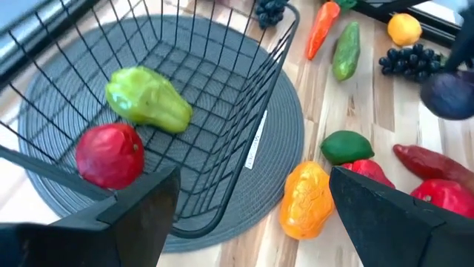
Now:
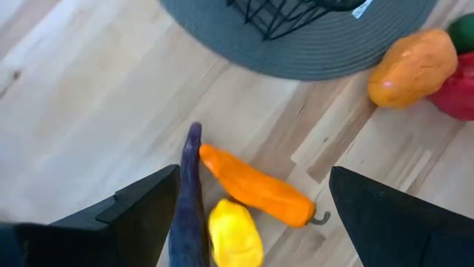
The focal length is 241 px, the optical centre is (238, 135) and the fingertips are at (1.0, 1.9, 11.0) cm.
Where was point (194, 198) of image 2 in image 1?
out of view
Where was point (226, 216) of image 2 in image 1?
out of view
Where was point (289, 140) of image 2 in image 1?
out of view
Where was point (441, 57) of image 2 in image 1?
[320, 187]
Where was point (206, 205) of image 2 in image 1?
out of view
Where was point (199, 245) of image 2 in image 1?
out of view
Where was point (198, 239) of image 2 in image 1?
out of view
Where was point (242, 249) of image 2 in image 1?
out of view
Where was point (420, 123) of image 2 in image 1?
[341, 234]
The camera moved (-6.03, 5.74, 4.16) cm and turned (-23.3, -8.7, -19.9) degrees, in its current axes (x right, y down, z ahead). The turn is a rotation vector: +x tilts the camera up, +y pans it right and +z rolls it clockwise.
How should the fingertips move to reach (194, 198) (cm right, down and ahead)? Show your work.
Same point in image 1: out of view, so can't triangulate
Estimated depth ≈ 21.9 cm
Right of the camera = (x - centre x) × depth / focal length = (194 - 238) × 21.9 / 241 = -4.0 cm
Down from the camera = (y - centre y) × depth / focal length = (198 - 135) × 21.9 / 241 = 5.7 cm
Offset = (right, down, depth) - fingertips = (-4.0, 5.7, 21.9) - (1.0, 1.9, 11.0) = (-5.0, 3.8, 10.9) cm
Would the fingertips close on that exact spot? no
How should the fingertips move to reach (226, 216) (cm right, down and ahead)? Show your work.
Same point in image 1: out of view, so can't triangulate
Estimated depth ≈ 20.7 cm
Right of the camera = (x - centre x) × depth / focal length = (226 - 238) × 20.7 / 241 = -1.0 cm
Down from the camera = (y - centre y) × depth / focal length = (216 - 135) × 20.7 / 241 = 7.0 cm
Offset = (right, down, depth) - fingertips = (-1.0, 7.0, 20.7) - (1.0, 1.9, 11.0) = (-2.0, 5.1, 9.7) cm
Would the fingertips close on that exact spot? no
